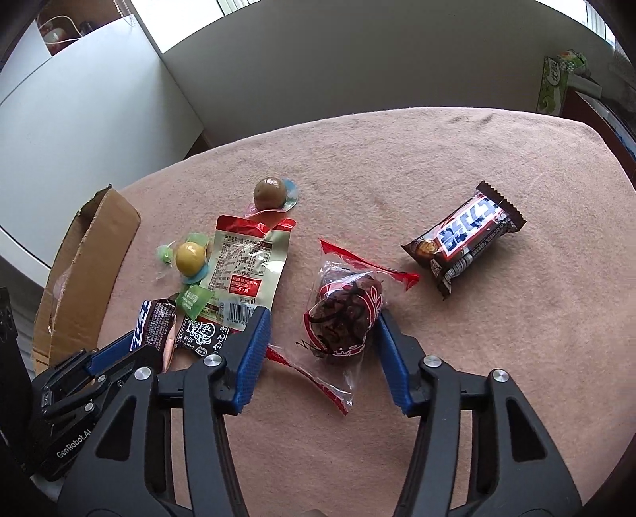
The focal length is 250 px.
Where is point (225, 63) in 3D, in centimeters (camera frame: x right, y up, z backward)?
(-25.6, 51.3, -48.9)

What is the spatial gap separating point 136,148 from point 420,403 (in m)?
0.68

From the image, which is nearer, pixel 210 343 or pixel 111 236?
pixel 210 343

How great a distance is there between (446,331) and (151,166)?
0.68 metres

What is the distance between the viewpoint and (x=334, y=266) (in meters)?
0.12

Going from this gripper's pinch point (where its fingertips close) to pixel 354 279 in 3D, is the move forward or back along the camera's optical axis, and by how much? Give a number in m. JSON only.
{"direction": "back", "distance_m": 0.027}

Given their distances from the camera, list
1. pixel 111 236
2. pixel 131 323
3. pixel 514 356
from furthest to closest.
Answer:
pixel 111 236 > pixel 131 323 > pixel 514 356

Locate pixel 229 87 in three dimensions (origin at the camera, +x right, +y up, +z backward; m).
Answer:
(-0.260, 0.471, -0.557)

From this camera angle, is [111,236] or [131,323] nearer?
[131,323]

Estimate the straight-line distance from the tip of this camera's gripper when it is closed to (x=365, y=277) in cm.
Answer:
4.1

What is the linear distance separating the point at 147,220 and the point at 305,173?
0.21 meters

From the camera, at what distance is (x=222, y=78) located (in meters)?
0.53

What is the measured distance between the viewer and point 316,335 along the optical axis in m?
0.10

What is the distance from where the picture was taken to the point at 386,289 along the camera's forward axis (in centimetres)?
12.9

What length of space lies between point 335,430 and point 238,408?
0.06 metres

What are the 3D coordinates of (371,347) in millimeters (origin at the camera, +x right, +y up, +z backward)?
(26, -49, -115)

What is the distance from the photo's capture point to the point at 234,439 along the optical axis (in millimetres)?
104

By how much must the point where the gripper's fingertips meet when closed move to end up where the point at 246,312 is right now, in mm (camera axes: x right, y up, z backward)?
(-43, 1, -5)

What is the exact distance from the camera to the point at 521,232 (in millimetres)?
118

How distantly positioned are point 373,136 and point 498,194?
12.1 cm

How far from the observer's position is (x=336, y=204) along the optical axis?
17.0 centimetres

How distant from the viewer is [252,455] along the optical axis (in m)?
0.10

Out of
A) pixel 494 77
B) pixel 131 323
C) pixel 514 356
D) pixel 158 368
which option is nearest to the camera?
pixel 514 356

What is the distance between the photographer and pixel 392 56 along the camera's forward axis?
0.45 metres

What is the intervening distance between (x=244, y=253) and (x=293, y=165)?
0.10 m

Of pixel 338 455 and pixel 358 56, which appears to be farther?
pixel 358 56

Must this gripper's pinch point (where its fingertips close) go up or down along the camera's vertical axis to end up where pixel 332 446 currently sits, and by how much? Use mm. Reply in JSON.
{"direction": "down", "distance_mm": 60}
